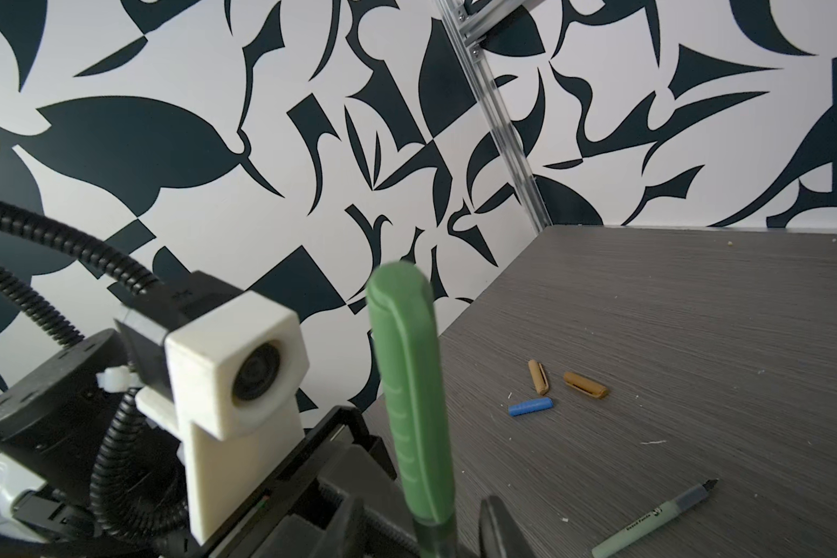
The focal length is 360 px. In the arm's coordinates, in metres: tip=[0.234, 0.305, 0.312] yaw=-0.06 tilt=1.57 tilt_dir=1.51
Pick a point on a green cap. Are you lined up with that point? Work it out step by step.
Green cap: at (401, 311)
Where the gripper would land if it went straight down: (419, 512)
Error right in the image ≈ 0.027 m (as if seen from straight overhead; perspective puts the point's pixel left of the landing spot)
Error up in the image ≈ -0.005 m (as if seen from straight overhead; perspective puts the point's pixel above the landing spot)
Image right, in the arm's axes = (cos(yaw), sin(yaw)) = (cos(-0.06), sin(-0.06)) = (0.998, -0.060)
Image up, in the arm's axes = (-sin(yaw), cos(yaw)) = (0.060, 0.998)
Move = error right × image right + error up × image up = 0.027 × (0.998, -0.060) + (-0.005) × (0.060, 0.998) = (0.027, -0.007) m
New position = tip + move = (0.234, 0.305) + (0.027, -0.007) = (0.261, 0.298) m
Length of the move = √(0.027² + (-0.007)²) = 0.028 m
Lined up (within 0.02 m)? 0.028 ≥ 0.02, so no
